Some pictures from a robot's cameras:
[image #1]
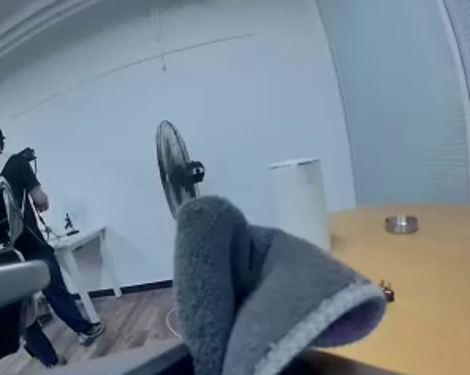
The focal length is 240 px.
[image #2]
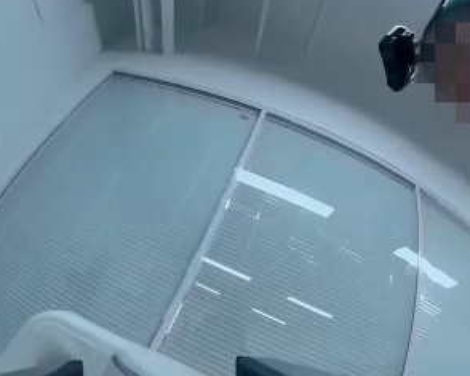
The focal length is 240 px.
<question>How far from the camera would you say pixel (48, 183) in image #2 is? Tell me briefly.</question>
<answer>About 1.02 m from the camera.</answer>
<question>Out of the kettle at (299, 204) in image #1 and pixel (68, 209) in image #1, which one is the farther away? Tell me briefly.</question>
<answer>My answer is pixel (68, 209) in image #1.</answer>
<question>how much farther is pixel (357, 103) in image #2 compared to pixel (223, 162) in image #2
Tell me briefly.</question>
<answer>It's 0.66 m deeper.</answer>
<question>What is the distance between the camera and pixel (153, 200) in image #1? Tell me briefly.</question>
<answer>Roughly 2.11 m from the viewpoint.</answer>
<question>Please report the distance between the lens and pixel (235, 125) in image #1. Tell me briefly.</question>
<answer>Depth: 2.04 m.</answer>
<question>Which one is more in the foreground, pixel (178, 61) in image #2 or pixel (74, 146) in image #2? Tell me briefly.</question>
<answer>It looks like pixel (74, 146) in image #2 is nearer.</answer>
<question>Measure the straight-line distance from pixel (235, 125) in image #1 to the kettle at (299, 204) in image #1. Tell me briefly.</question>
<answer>That's roughly 1.59 m.</answer>
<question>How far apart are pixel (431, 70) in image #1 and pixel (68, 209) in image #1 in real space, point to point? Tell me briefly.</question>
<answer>~2.96 m</answer>
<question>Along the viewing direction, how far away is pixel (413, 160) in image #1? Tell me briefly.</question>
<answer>It's roughly 1.11 m from the lens.</answer>
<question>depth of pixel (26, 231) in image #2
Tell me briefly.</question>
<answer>Roughly 0.85 m.</answer>
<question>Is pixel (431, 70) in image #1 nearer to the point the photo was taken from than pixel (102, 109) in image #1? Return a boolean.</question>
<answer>True</answer>
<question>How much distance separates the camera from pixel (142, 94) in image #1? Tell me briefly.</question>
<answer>The depth is 2.05 m.</answer>
